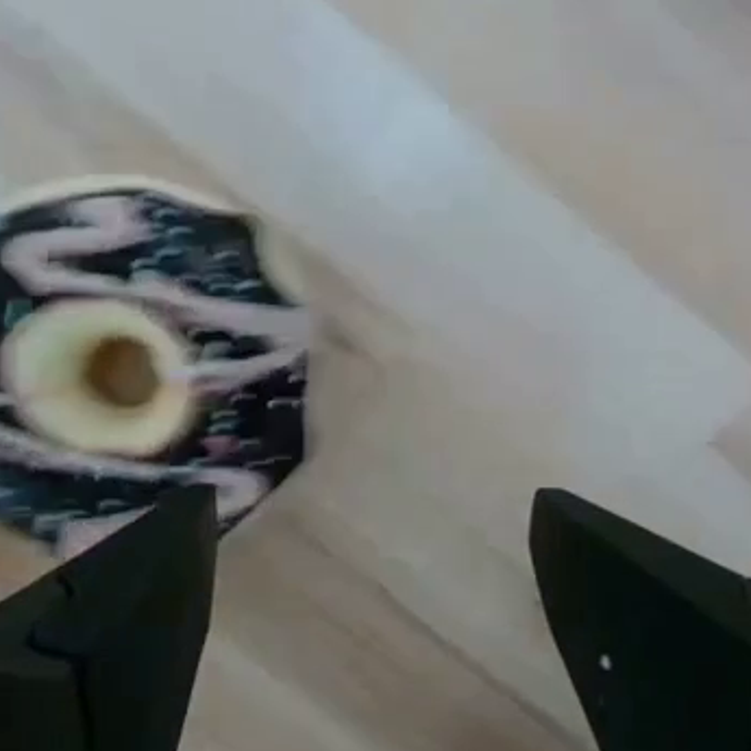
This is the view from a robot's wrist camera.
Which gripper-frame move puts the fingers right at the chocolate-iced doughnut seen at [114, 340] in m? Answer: left 0.050 / up 0.016 / forward 0.040
